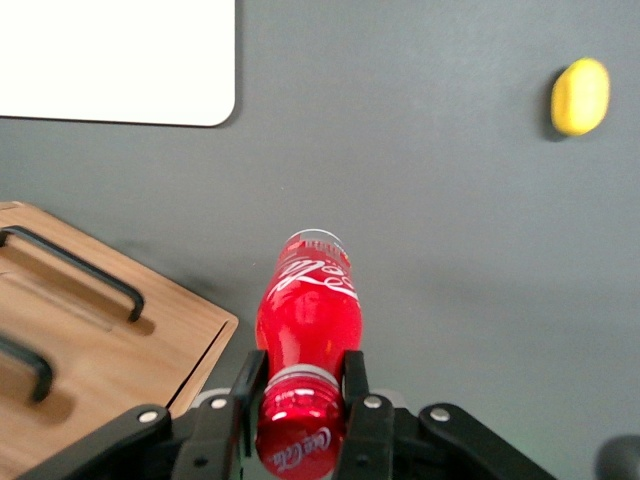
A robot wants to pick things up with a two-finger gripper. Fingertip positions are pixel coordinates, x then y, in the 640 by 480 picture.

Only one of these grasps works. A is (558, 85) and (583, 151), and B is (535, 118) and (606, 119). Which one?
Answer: B

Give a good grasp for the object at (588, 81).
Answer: [[537, 107], [608, 109]]

